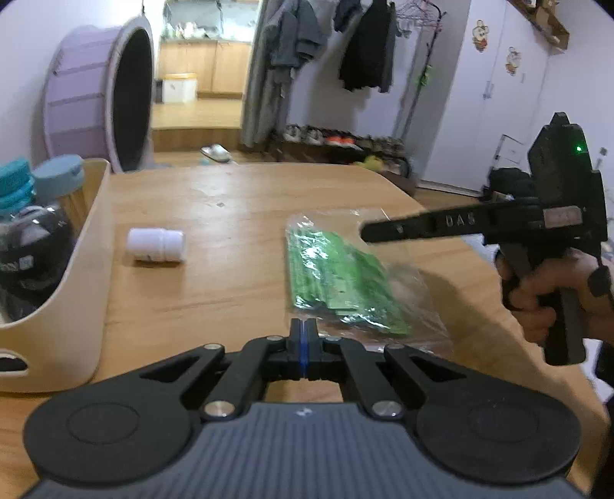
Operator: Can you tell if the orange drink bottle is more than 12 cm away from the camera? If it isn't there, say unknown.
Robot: unknown
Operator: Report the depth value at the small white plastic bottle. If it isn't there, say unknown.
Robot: Roughly 21 cm.
